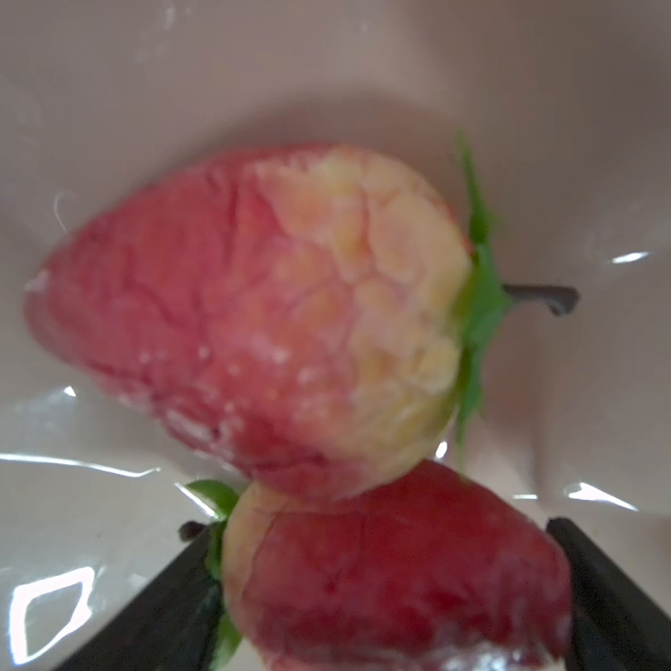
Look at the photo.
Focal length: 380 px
Q1. Quick one: in the hand's frame, is the peach bowl at pixel (x=13, y=116) up or down from the tool line, and how far?
A. up: 0.089 metres
B. down: 0.089 metres
A1. A

Q2. lateral delta fingertips to the peach bowl at pixel (x=13, y=116)
A. left: 0.059 metres
B. right: 0.059 metres
A2. A

Q3. What's the along-axis gap between the gripper tips and the peach bowl at pixel (x=13, y=116)?
A3. 0.009 metres

